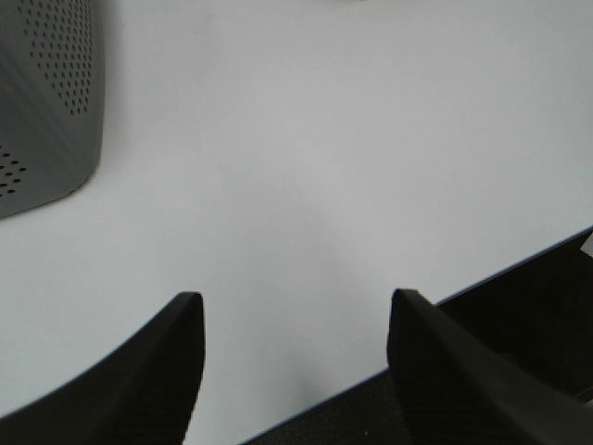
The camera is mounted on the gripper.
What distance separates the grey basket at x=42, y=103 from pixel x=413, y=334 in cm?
That's roughly 31.9 centimeters.
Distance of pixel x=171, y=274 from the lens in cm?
About 36.6 centimeters from the camera.
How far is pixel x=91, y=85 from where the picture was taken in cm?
The camera is 42.3 centimeters from pixel x=91, y=85.
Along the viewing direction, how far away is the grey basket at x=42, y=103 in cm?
Approximately 32.5 centimeters.
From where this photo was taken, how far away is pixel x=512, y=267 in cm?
Depth: 36.4 centimeters.
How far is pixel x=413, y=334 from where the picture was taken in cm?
Roughly 10.1 centimeters from the viewpoint.
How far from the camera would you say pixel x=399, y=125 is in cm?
Around 42.3 centimeters.
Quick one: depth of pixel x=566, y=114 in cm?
The camera is 41.9 centimeters from pixel x=566, y=114.
